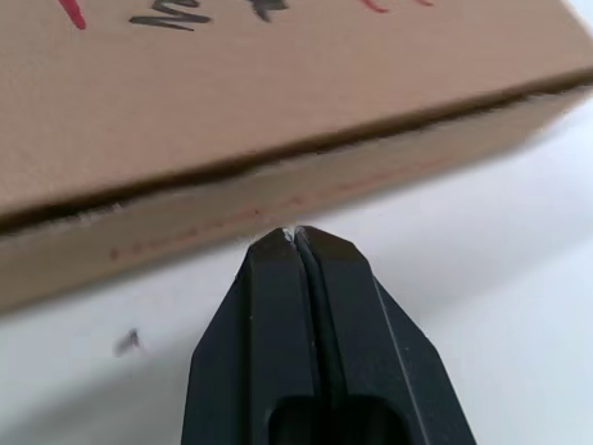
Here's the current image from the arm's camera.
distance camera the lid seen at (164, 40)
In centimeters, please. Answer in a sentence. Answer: It's roughly 10.1 centimetres from the lens.
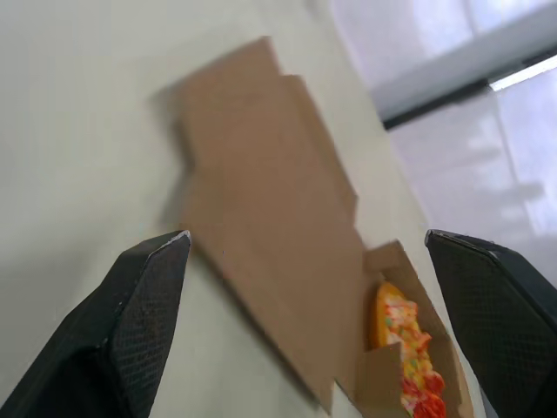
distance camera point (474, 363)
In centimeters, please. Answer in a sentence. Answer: It's roughly 7.8 centimetres from the lens.
